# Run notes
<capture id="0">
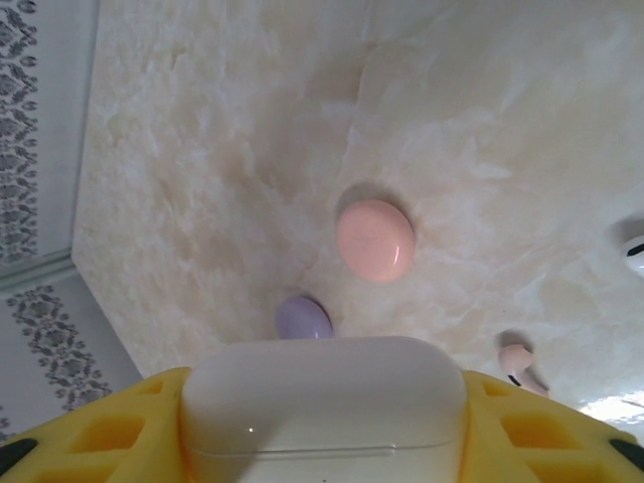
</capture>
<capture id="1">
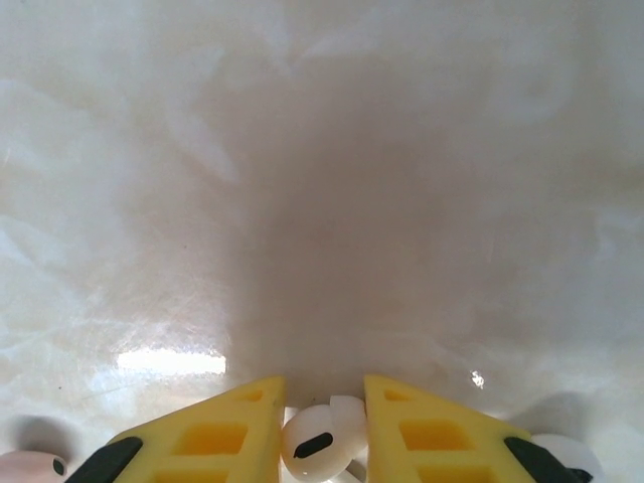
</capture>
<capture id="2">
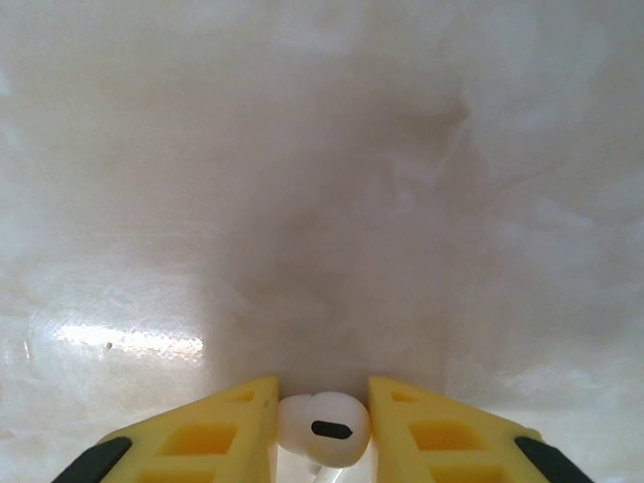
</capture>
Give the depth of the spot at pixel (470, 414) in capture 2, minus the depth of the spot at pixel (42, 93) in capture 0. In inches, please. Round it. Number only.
-14
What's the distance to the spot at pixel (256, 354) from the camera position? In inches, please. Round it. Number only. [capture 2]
4
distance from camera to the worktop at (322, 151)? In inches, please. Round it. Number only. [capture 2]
3
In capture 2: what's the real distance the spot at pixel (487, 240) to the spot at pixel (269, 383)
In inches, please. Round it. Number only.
2
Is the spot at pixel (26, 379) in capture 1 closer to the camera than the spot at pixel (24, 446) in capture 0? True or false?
false
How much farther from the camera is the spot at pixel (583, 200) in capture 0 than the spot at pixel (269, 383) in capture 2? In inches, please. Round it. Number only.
3
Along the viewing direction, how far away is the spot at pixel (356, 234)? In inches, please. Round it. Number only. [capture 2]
3
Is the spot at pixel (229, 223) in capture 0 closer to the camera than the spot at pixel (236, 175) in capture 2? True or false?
false
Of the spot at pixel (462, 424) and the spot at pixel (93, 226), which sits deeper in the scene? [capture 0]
spot at pixel (93, 226)
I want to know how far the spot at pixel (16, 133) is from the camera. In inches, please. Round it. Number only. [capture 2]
3
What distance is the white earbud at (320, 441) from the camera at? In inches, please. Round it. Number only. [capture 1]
3
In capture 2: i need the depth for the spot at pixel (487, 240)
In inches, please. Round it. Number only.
3
